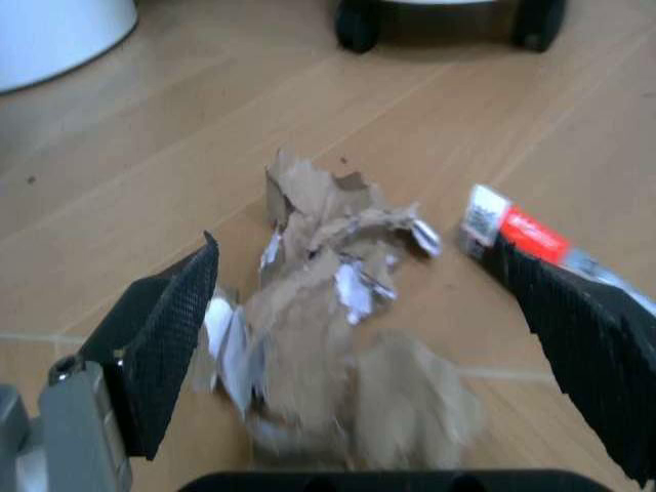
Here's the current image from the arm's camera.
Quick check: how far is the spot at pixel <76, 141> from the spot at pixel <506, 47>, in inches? About 22.7 in.
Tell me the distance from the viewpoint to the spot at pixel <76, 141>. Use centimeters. About 43.7 cm.
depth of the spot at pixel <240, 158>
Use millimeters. About 361 mm.
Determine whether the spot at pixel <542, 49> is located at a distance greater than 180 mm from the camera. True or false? True.
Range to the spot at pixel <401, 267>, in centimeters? About 24.4 cm.
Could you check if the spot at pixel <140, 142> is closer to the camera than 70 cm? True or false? True.
